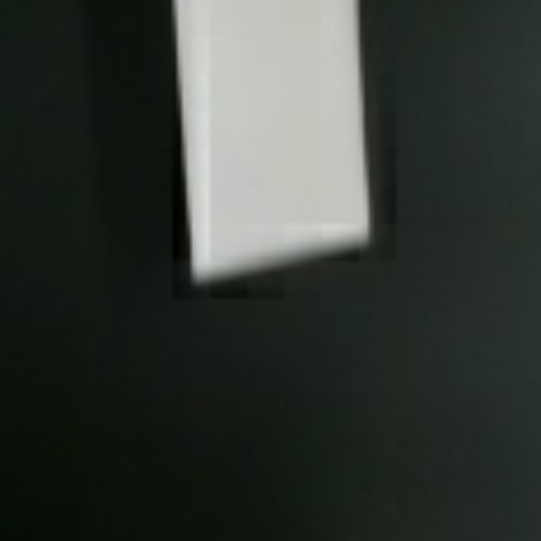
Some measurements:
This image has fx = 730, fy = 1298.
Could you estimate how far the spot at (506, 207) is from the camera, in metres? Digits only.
0.16
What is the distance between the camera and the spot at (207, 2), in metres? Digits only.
0.12
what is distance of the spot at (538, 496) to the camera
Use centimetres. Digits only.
16
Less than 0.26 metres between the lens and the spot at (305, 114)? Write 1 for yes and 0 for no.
1
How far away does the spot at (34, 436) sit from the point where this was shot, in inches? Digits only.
6
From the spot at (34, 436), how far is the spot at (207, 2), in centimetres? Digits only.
7
